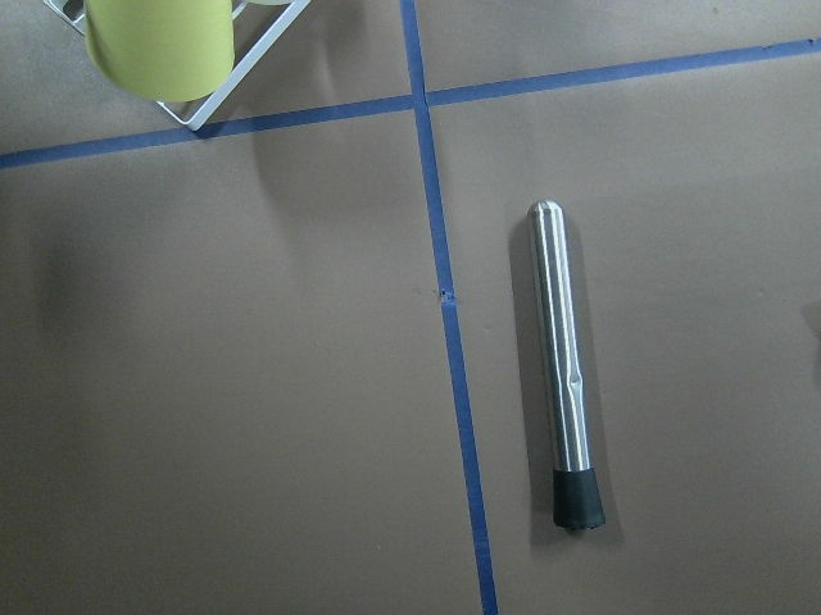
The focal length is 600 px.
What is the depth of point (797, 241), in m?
0.394
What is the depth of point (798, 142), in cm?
39.6
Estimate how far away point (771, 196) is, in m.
0.395
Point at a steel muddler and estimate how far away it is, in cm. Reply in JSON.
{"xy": [565, 365], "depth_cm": 37.8}
